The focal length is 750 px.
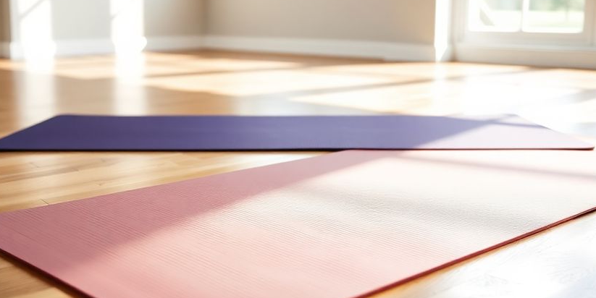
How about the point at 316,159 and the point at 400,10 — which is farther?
the point at 400,10

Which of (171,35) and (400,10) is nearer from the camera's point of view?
(400,10)

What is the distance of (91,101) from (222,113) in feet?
2.55

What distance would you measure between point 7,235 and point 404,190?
35.6 inches

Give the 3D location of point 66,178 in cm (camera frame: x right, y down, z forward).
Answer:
(-61, 8, 195)

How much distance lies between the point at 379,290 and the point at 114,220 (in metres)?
0.62

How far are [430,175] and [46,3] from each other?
5.43 meters

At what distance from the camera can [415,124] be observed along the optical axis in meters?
2.83

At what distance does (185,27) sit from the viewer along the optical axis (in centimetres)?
779

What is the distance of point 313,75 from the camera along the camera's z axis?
485 centimetres

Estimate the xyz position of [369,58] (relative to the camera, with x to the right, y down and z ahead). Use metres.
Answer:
(0.61, -0.78, 6.41)

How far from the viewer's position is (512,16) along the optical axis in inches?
224

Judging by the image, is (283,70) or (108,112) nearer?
(108,112)

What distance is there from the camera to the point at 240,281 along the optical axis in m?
1.19

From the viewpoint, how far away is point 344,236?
1426 mm

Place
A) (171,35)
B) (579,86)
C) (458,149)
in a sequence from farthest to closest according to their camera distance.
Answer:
(171,35) → (579,86) → (458,149)

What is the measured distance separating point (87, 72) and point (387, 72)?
205 cm

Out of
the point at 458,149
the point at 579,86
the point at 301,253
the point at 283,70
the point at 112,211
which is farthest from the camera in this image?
the point at 283,70

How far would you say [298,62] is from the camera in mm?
5969

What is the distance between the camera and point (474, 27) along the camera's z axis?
19.6 feet

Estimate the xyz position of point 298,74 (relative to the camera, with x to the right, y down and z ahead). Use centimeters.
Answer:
(0, -49, 490)

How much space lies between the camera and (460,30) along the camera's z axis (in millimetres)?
6040

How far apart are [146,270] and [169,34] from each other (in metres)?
6.66
